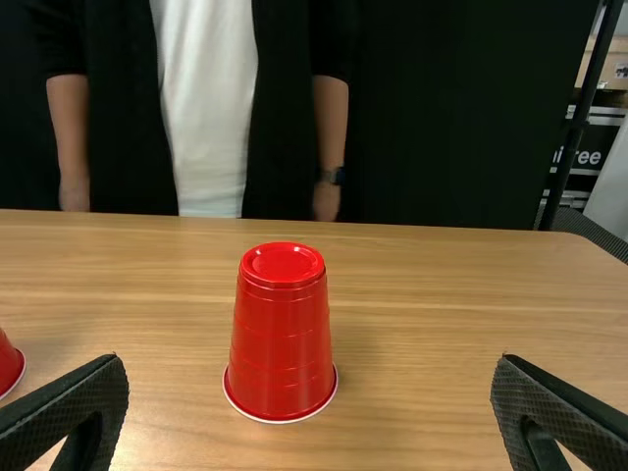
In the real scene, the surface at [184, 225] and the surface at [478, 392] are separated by 470 mm, point to point.
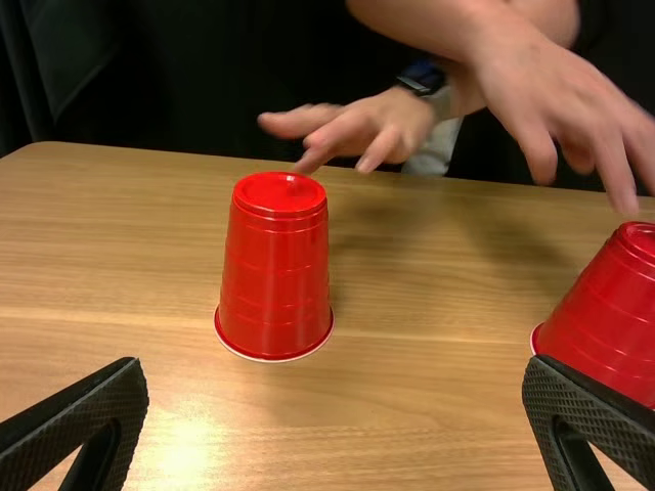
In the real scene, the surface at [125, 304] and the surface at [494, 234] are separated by 405 mm, point to point.
